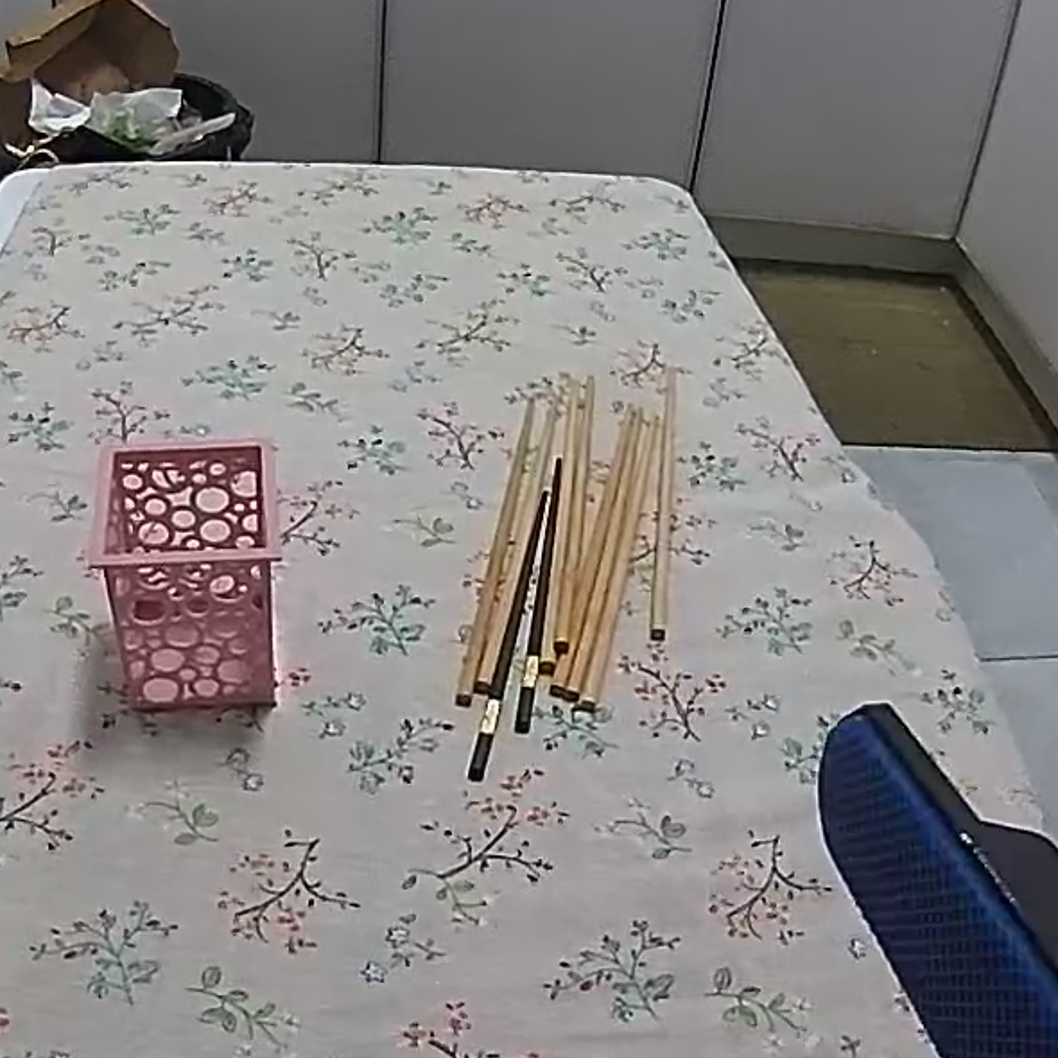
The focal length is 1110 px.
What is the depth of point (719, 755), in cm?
47.6
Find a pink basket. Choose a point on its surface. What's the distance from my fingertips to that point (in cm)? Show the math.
Where the fingertips would meet: at (376, 706), depth ≈ 13.1 cm
Pink basket: at (164, 558), depth ≈ 43.0 cm
Forward = object depth - fingertip depth = 43.0 - 13.1 = 29.9 cm
Right of the fingertips ≈ -8.4 cm
Down from the fingertips ≈ 2.1 cm
Straight-line distance = √(forward² + right² + down²) = √(29.9² + (-8.4)² + 2.1²) = 31.1 cm
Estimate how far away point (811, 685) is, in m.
0.506
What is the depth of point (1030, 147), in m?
1.172
